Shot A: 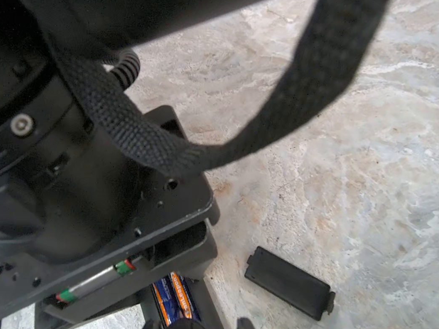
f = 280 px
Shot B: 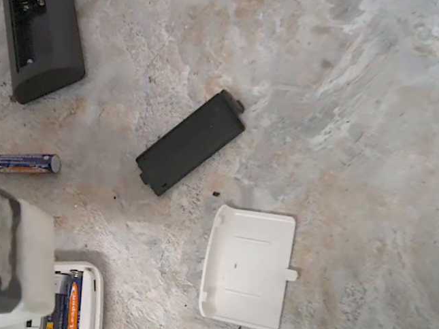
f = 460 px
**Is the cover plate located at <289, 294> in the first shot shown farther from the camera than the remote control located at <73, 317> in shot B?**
no

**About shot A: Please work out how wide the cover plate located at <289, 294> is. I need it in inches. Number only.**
0.9

